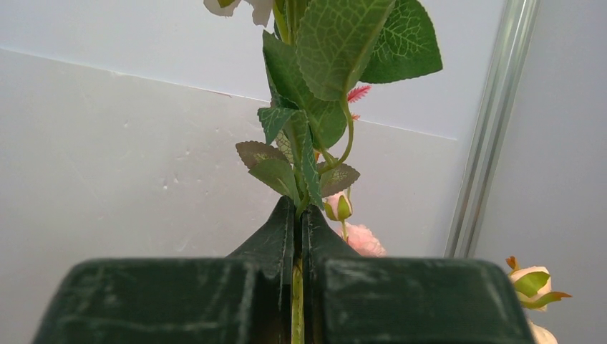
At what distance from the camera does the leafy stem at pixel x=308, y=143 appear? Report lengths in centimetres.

about 11.0 centimetres

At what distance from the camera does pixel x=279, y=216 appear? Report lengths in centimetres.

about 11.9 centimetres

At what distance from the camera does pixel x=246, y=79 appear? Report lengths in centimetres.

about 38.2 centimetres

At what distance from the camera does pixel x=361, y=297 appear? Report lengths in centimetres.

about 3.2 centimetres

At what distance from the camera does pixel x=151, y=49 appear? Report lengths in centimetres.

about 34.9 centimetres

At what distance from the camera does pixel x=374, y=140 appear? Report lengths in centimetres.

about 44.4 centimetres

